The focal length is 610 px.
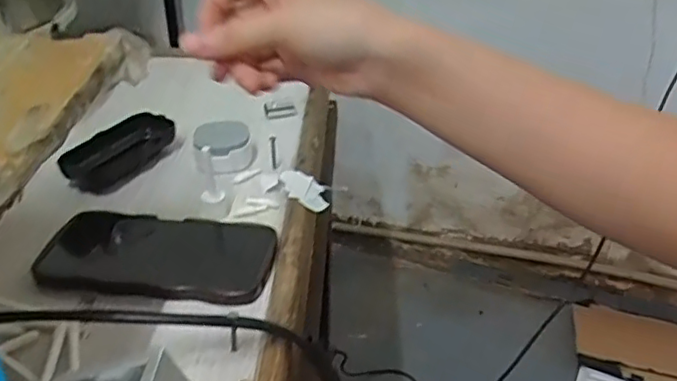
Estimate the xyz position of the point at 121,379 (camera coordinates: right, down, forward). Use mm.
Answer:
(-96, 83, 270)

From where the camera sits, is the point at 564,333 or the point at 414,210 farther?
the point at 414,210

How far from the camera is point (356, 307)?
1.64 meters

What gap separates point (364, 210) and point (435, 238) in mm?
199

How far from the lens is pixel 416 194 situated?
1481mm

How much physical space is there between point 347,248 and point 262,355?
127.4 centimetres

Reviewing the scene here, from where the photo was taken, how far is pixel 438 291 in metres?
1.52

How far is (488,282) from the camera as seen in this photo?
154.0cm

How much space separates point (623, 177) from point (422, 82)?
12.0 centimetres

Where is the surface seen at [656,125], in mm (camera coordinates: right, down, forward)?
(168, -34, 322)

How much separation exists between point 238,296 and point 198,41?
0.17 meters

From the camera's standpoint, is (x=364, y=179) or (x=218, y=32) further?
(x=364, y=179)

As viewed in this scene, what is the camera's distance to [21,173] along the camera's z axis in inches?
11.00

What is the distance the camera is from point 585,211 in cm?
34.6

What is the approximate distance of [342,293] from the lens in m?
1.64

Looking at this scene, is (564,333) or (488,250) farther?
(488,250)

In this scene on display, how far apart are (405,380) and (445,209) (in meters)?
0.42

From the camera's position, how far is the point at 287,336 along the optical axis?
381 millimetres

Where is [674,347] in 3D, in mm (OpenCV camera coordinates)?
(724, 338, 1318)

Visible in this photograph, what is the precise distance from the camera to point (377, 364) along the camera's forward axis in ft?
4.22

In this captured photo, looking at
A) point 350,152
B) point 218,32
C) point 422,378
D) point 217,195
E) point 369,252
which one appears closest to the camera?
point 218,32

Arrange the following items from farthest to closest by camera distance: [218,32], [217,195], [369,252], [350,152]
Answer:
[369,252] → [350,152] → [217,195] → [218,32]

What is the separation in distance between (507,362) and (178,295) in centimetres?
109.1
